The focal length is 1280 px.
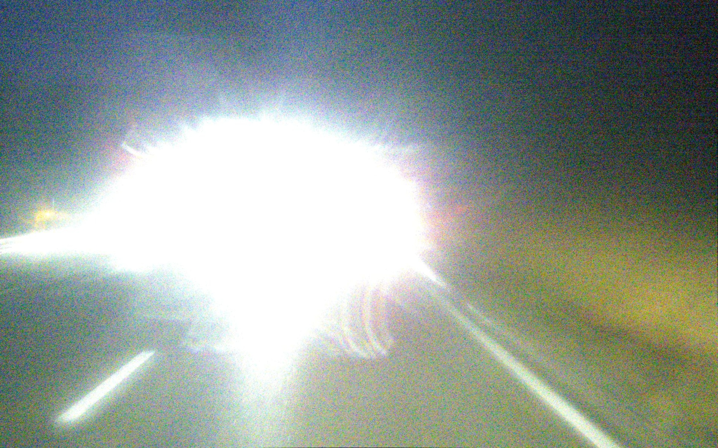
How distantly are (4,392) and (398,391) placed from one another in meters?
3.10

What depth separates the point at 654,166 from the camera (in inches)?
1087

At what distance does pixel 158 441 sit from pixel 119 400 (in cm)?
180

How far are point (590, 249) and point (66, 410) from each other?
545 inches

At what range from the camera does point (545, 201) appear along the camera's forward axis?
115ft

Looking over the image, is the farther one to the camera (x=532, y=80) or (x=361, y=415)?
(x=532, y=80)

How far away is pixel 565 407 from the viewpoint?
959 centimetres

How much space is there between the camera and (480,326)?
15.5 metres

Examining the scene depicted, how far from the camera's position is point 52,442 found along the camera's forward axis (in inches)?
322

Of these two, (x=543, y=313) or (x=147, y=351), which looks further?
(x=543, y=313)

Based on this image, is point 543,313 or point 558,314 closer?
point 543,313

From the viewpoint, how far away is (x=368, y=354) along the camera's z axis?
1278 cm

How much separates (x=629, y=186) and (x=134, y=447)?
20452 millimetres

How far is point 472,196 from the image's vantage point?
2412 inches

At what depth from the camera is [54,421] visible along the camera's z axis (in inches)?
344

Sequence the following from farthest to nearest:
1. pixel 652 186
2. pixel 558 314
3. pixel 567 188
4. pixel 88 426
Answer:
pixel 567 188 → pixel 652 186 → pixel 558 314 → pixel 88 426

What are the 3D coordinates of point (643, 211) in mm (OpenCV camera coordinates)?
(5075, -141, 22638)

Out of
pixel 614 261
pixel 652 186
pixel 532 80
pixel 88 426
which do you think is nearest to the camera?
pixel 88 426

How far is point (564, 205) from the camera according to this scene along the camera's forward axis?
31528mm

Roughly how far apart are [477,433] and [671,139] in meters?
19.9

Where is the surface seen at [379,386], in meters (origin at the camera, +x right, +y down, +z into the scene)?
(0.19, 1.36, 10.55)

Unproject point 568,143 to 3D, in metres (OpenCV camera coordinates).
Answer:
(6.16, -2.20, 37.20)

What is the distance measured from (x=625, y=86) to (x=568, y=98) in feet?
23.5
